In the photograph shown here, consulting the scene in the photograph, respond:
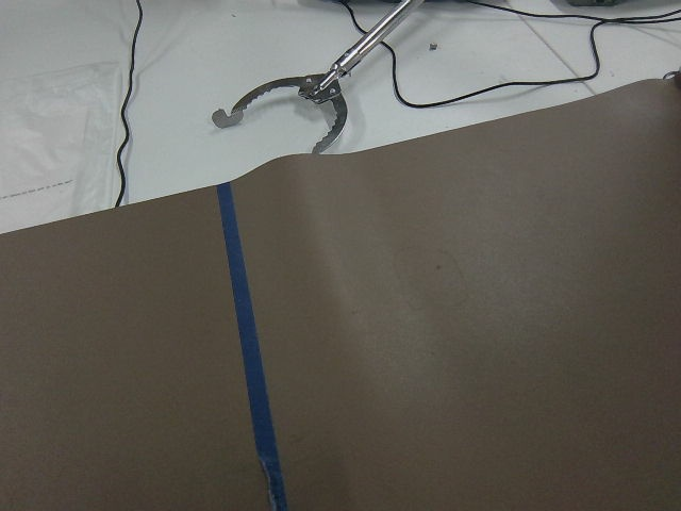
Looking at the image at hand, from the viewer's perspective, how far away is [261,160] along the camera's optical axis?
0.530 metres

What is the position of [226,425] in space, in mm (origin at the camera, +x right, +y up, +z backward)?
(-59, -86, -256)

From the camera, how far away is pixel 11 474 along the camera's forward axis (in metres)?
0.248

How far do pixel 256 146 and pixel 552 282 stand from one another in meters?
0.358

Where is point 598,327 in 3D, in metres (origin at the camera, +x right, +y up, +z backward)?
(0.143, -0.038, -0.275)

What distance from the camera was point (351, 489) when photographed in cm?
23.4

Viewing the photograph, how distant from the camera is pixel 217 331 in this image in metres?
0.289

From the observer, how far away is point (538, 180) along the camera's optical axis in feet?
1.124

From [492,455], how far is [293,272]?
152 mm

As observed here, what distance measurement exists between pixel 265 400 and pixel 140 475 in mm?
69

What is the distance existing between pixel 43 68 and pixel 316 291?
596mm

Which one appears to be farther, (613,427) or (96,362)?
(96,362)

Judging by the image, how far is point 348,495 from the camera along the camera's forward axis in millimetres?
232

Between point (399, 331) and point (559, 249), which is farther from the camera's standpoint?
point (559, 249)

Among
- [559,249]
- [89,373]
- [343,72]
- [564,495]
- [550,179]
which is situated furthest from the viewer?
[343,72]

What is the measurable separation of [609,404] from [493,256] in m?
0.103

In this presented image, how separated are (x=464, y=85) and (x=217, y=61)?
0.318 m

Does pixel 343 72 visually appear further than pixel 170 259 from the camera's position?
Yes

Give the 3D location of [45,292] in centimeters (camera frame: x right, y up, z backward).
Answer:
(-18.8, -2.2, -31.4)

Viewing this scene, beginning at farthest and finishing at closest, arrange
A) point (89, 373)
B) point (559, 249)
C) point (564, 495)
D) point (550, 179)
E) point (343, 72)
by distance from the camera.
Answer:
point (343, 72)
point (550, 179)
point (559, 249)
point (89, 373)
point (564, 495)

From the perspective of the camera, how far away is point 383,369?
26.8cm

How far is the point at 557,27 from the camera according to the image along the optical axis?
648 millimetres

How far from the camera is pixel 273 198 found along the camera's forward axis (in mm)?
347
